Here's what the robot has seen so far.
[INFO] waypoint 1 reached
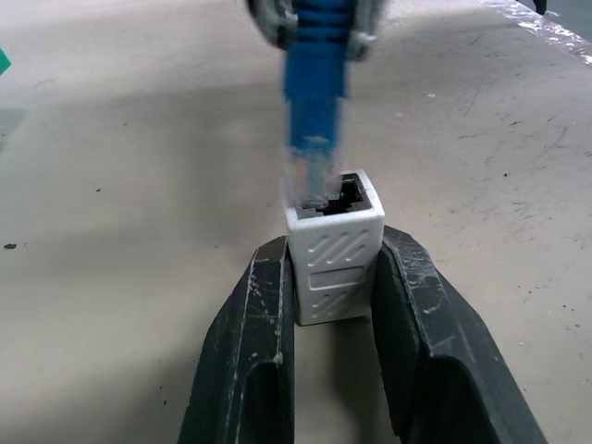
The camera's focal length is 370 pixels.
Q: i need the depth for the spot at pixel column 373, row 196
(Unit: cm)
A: 7.9 cm
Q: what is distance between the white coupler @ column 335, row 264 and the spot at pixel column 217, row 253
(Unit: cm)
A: 4.1 cm
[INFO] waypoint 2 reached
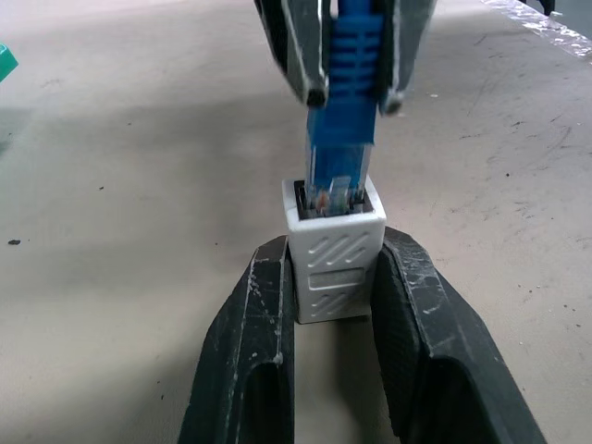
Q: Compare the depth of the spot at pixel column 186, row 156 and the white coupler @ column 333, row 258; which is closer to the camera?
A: the white coupler @ column 333, row 258
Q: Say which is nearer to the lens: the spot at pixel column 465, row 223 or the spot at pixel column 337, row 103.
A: the spot at pixel column 337, row 103
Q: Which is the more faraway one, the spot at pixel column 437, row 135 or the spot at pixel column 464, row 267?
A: the spot at pixel column 437, row 135
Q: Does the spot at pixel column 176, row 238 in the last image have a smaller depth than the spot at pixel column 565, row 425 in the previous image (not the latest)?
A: no
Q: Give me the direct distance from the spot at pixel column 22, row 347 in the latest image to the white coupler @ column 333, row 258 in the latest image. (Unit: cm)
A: 8.2 cm
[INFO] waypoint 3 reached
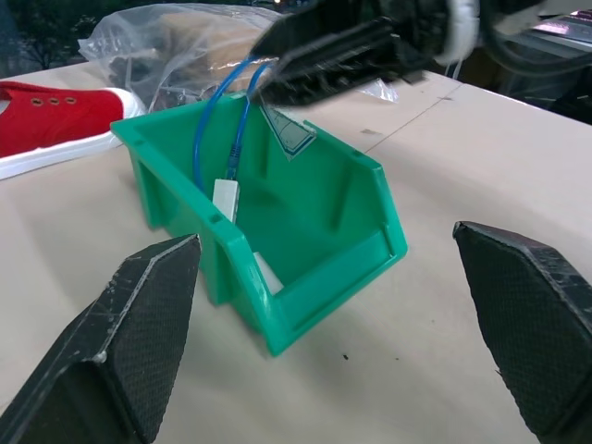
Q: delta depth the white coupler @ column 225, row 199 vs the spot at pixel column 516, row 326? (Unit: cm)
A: 18.1 cm
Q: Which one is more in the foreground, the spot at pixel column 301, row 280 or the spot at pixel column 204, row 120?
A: the spot at pixel column 301, row 280
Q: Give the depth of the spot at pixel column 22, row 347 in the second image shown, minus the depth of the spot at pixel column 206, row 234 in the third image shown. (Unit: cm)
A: -9.9 cm
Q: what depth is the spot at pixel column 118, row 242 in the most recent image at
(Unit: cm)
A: 26.7 cm
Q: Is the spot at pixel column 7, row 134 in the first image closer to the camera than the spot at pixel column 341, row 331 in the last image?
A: yes
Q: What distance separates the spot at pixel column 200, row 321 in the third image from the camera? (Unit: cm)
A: 21.9 cm
